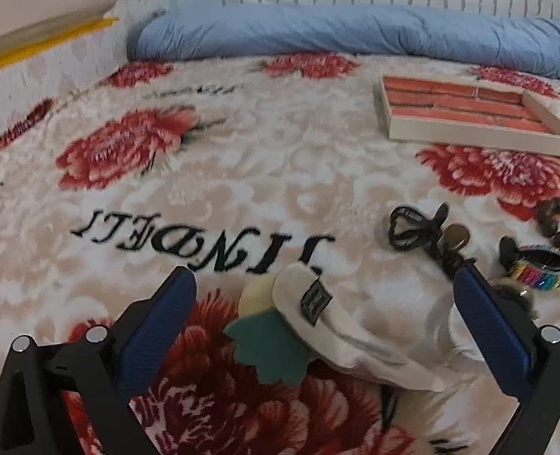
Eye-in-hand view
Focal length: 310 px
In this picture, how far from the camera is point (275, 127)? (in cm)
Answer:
43.6cm
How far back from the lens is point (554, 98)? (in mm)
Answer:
502mm
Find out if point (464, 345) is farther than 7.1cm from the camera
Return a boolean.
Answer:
true
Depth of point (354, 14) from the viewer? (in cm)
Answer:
75.4cm
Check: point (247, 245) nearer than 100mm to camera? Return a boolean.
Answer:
false
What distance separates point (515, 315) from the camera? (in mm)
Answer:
70mm
